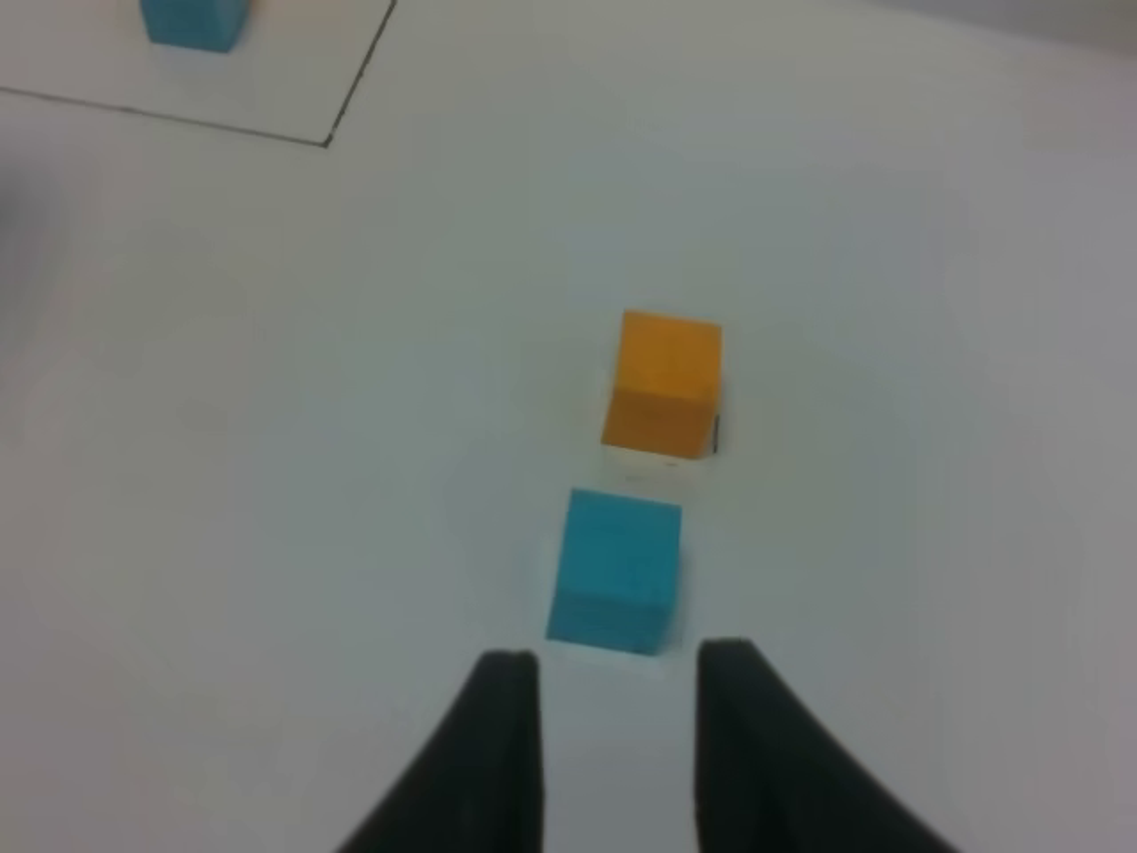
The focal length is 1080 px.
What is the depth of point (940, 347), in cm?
49.0
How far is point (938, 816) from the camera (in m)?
0.358
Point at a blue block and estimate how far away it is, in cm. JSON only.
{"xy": [180, 31], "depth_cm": 53.7}
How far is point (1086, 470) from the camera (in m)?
0.457
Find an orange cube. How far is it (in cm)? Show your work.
Location: (668, 374)
Edge pixels: (655, 451), (678, 318)
Span in pixels = sqrt((678 - 655)^2 + (451 - 318)^2) = 135 px
Real span: about 5.4 cm
Depth = focal length * real span / span in pixels = 1080 * 5.4 / 135 = 43.2 cm
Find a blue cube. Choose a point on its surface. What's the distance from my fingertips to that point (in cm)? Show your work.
Where the fingertips would meet: pixel (594, 697), depth: about 12.0 cm
Blue cube: pixel (617, 576), depth: about 35.9 cm
Forward = object depth - fingertip depth = 35.9 - 12.0 = 23.9 cm
Right of the fingertips: about 1.2 cm
Down from the fingertips: about 1.9 cm
Distance = sqrt(forward^2 + right^2 + down^2) = sqrt(23.9^2 + 1.2^2 + 1.9^2) = 24.0 cm
